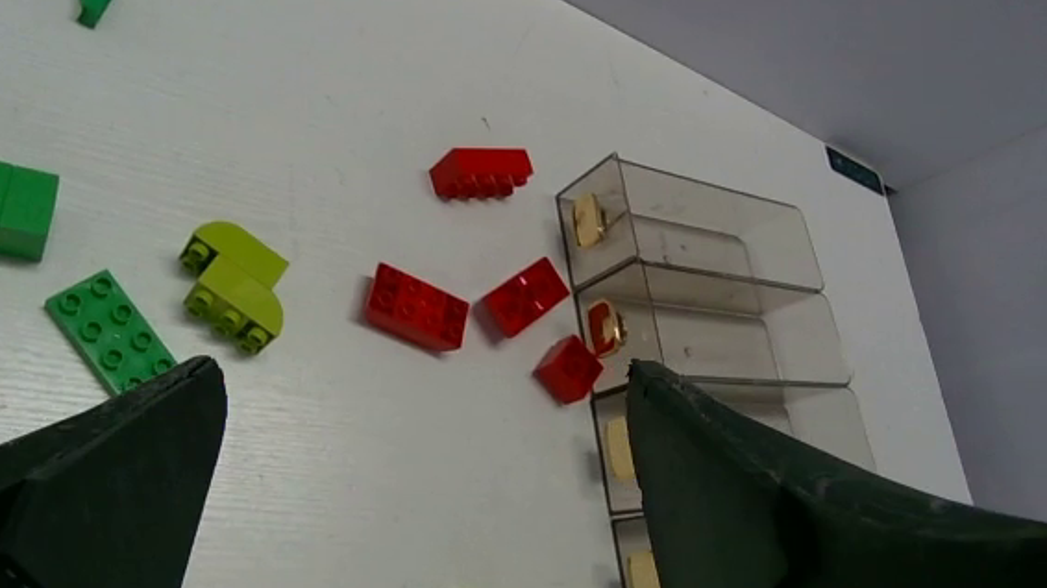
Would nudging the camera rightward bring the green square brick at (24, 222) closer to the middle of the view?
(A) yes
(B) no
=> (B)
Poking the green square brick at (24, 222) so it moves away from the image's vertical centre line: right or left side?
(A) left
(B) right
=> (B)
